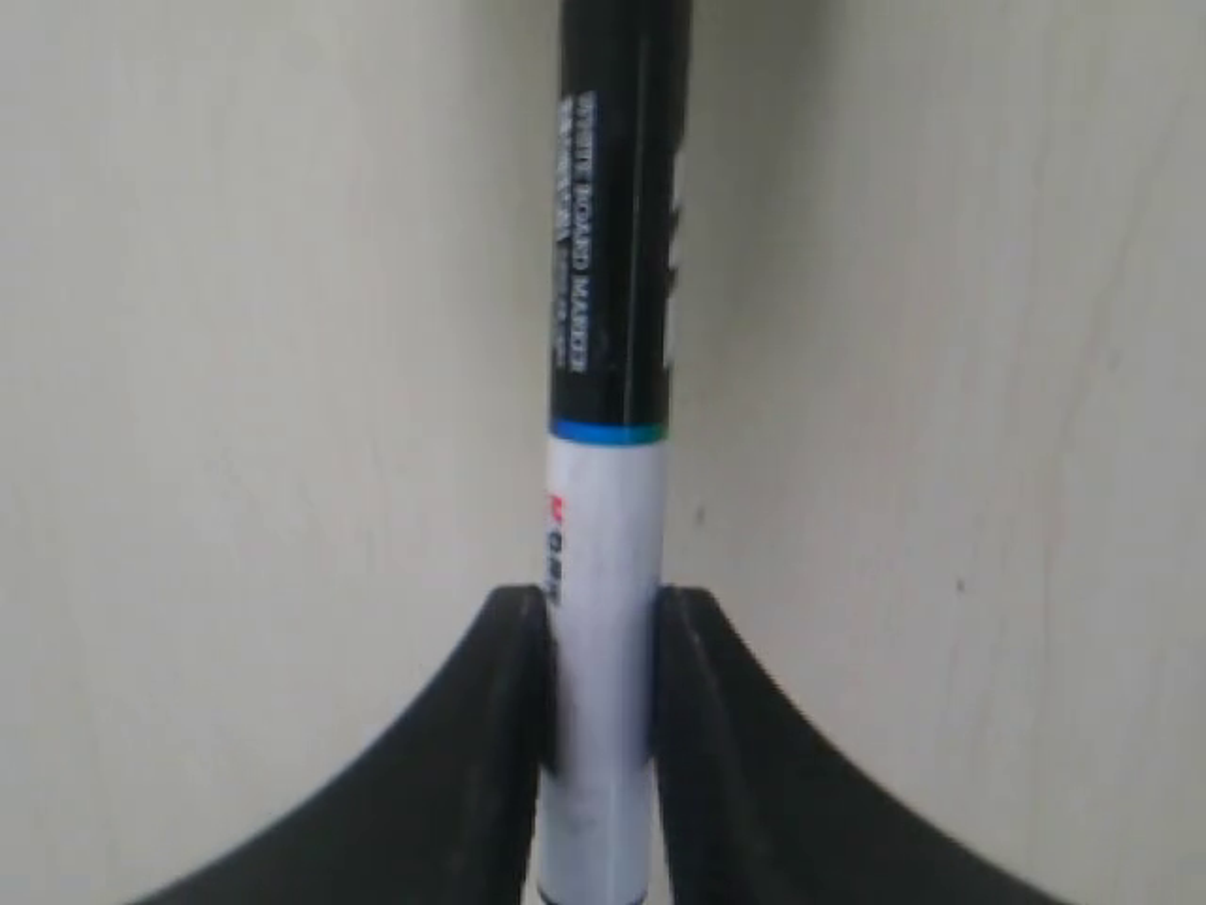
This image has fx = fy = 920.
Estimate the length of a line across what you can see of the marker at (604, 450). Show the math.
Actual span ≈ 1.3 cm
Opposite edges: (549, 448), (664, 454)
Span in the image = √((664 - 549)² + (454 - 448)²) = 115 px
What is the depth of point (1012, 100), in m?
0.124
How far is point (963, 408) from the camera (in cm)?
13.9
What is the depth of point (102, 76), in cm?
17.7
